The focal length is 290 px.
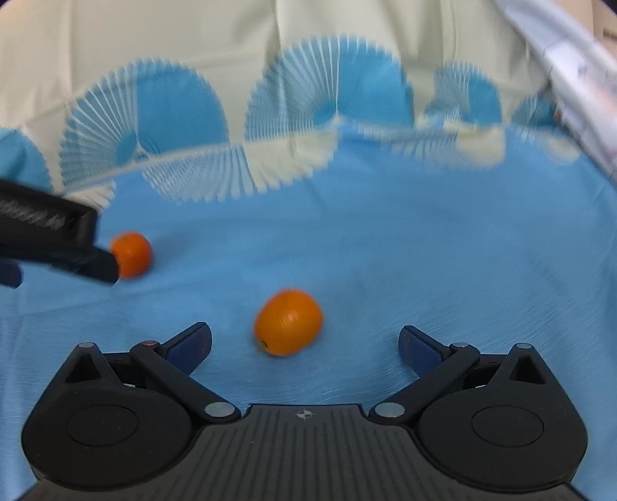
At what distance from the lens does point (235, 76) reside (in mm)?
329

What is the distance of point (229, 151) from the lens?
1.152 ft

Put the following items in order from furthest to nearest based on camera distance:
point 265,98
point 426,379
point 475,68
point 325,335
point 475,68 > point 265,98 > point 325,335 > point 426,379

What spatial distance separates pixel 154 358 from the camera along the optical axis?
3.02 inches

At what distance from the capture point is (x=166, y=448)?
0.135ft

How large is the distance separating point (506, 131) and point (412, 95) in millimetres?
179

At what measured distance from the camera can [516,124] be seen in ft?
1.591

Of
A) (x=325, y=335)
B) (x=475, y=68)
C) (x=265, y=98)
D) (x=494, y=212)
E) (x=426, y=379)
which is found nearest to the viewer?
(x=426, y=379)

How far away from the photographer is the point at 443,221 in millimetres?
226

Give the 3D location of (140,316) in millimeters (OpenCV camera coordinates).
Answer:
(-113, 39, 171)

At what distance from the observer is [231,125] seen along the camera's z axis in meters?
0.360

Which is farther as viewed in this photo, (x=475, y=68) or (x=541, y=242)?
(x=475, y=68)

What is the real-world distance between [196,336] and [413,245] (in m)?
0.164

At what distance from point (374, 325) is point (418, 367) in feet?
0.181

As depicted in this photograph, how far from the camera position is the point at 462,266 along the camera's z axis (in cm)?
18.8

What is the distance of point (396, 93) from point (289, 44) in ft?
0.567

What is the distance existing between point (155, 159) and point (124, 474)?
402mm

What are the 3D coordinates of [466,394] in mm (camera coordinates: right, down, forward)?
(39, 33, 58)

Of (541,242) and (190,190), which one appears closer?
(541,242)

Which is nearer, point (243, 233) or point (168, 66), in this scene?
point (243, 233)

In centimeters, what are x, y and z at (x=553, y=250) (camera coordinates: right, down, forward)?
(22.6, -0.8, 19.2)

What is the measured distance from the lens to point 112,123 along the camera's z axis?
11.93 inches

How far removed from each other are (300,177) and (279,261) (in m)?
0.122
